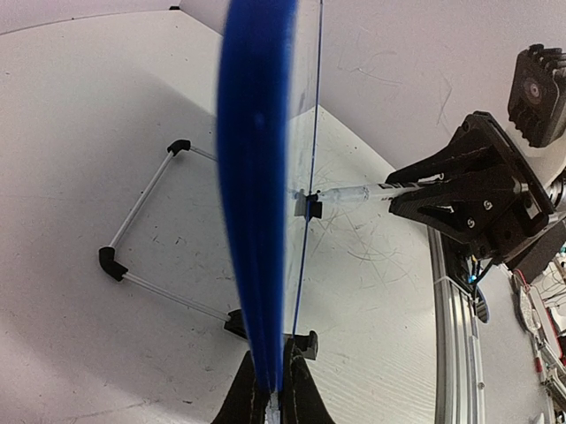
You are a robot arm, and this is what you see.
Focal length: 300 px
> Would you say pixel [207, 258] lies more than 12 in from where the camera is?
no
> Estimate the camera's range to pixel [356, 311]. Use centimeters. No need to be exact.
29 cm from the camera.
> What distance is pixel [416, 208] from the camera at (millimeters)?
I'd say 167 mm.
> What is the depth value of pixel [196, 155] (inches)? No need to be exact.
I'd estimate 12 in.
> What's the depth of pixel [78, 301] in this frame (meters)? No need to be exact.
It's roughly 0.16 m from the lens.
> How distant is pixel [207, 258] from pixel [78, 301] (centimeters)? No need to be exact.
approx 11 cm
